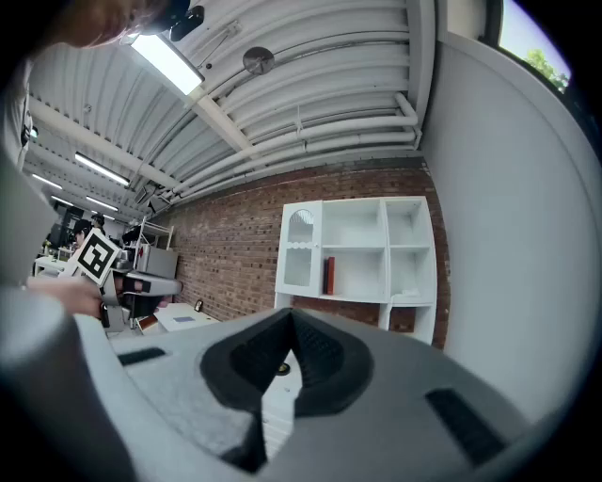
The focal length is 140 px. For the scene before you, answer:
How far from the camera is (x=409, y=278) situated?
86.1cm

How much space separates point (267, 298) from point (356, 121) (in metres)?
1.710

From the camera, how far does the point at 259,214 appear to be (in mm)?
1551

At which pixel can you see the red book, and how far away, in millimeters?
(330, 276), 917 millimeters

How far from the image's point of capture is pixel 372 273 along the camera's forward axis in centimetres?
97.4

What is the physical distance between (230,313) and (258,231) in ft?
3.182

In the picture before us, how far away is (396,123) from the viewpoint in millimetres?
789

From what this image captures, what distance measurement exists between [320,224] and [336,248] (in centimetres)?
18.8

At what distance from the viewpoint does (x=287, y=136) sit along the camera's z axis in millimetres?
1083

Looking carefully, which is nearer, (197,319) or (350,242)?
(350,242)

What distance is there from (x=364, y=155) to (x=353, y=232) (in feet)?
2.829

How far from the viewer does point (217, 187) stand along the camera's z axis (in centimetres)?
190.9

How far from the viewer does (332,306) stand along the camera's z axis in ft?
3.498

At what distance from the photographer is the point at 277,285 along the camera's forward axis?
3.098ft

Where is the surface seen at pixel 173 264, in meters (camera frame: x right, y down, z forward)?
(-1.990, 0.383, 1.830)

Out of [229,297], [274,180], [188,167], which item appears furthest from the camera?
[188,167]

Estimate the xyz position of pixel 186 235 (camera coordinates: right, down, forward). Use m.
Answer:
(-1.849, -0.072, 2.011)

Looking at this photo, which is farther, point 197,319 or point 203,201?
point 203,201
